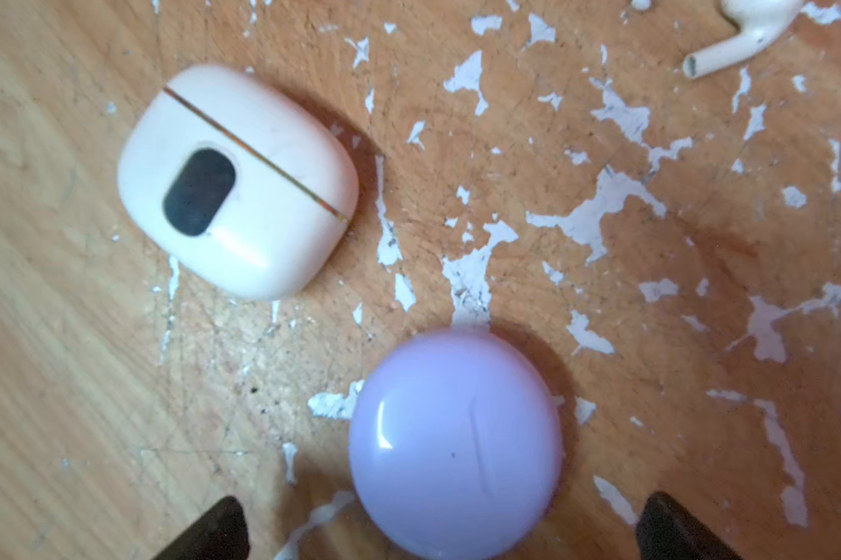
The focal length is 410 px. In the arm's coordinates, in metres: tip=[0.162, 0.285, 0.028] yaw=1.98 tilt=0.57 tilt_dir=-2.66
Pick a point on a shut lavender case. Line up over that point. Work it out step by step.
Shut lavender case: at (455, 448)
Where the gripper would land: (440, 515)
Gap right in the image ≈ 0.004 m
Gap up in the image ≈ 0.015 m
Image right, in the arm's axes = (cos(yaw), sin(yaw)) = (cos(1.98), sin(1.98)) = (-0.398, 0.917)
Image up, in the arm's axes = (-sin(yaw), cos(yaw)) = (-0.917, -0.398)
Move = gap right · image right + gap up · image up = 0.004 · (-0.398, 0.917) + 0.015 · (-0.917, -0.398) = (-0.015, -0.002) m
Target = tip + move = (0.162, 0.285) + (-0.015, -0.002) = (0.147, 0.283) m
Length of the move = √((-0.015)² + (-0.002)²) = 0.015 m
Lined up before moving (within 0.02 m)? 0.015 < 0.02, so yes
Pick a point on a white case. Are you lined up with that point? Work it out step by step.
White case: at (237, 182)
Where the gripper would land: (440, 515)
Gap right in the image ≈ -0.043 m
Gap up in the image ≈ 0.071 m
Image right, in the arm's axes = (cos(yaw), sin(yaw)) = (cos(1.98), sin(1.98)) = (-0.398, 0.917)
Image up, in the arm's axes = (-sin(yaw), cos(yaw)) = (-0.917, -0.398)
Move = gap right · image right + gap up · image up = -0.043 · (-0.398, 0.917) + 0.071 · (-0.917, -0.398) = (-0.048, -0.068) m
Target = tip + move = (0.162, 0.285) + (-0.048, -0.068) = (0.114, 0.217) m
Length of the move = √((-0.048)² + (-0.068)²) = 0.083 m
Lined up (within 0.02 m)? 0.083 ≥ 0.02, so no
